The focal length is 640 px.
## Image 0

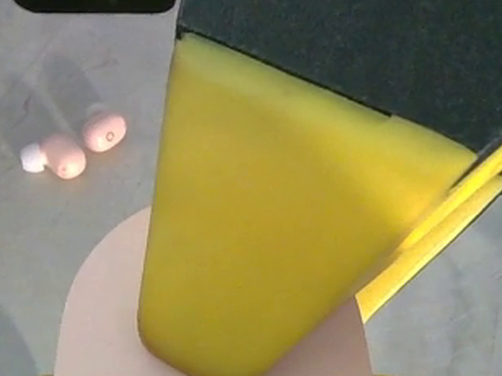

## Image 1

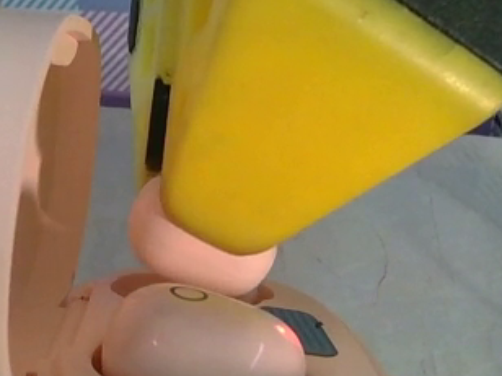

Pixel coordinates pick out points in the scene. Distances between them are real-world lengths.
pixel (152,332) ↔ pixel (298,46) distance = 32 millimetres
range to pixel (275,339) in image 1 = 62 millimetres
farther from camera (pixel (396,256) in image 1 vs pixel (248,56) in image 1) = pixel (396,256) in image 1
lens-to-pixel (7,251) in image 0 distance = 242 millimetres
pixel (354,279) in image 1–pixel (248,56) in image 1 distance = 353 millimetres
